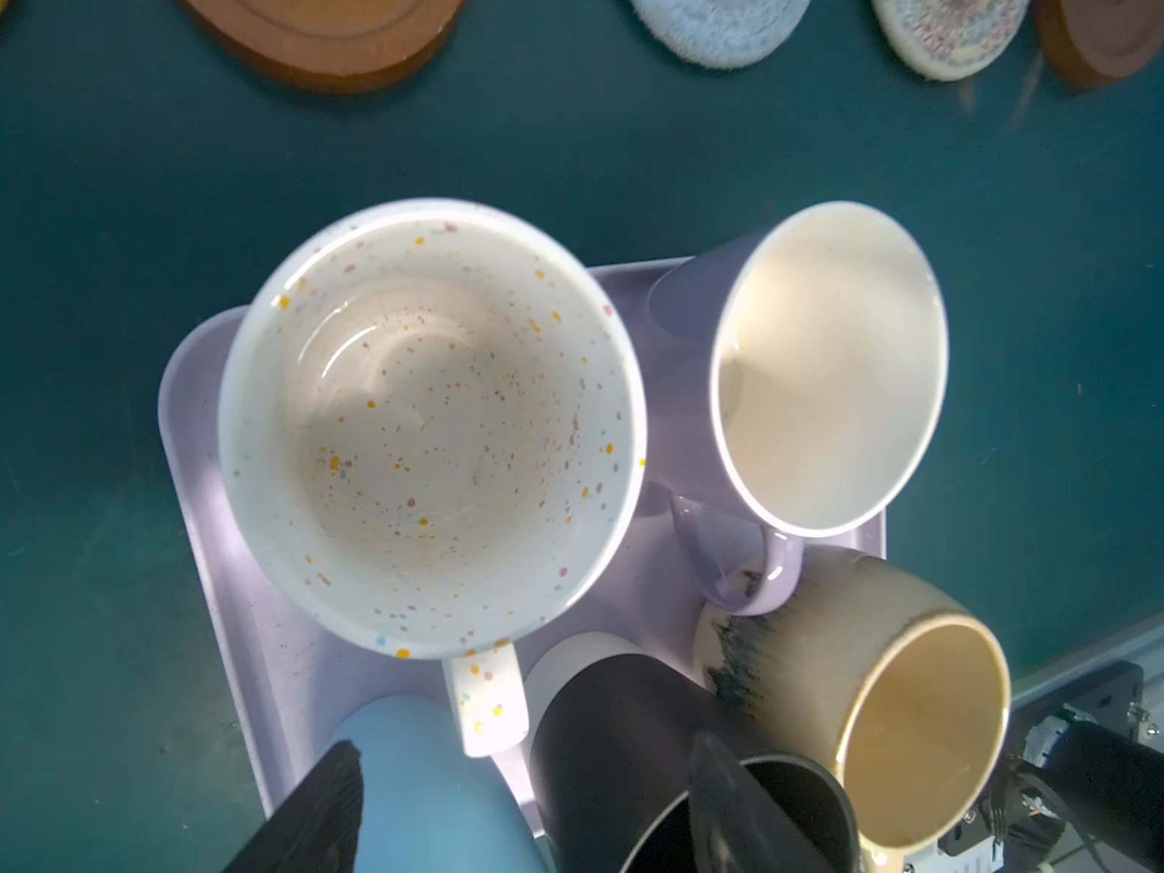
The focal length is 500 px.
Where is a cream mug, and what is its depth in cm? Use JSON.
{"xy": [436, 409], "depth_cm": 18.2}
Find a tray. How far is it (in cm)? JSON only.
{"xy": [301, 678], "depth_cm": 19.3}
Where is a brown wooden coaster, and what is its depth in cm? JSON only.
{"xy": [341, 36], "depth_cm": 16.5}
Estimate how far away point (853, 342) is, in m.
0.17
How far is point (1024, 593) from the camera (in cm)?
32.4
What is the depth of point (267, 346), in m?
0.10
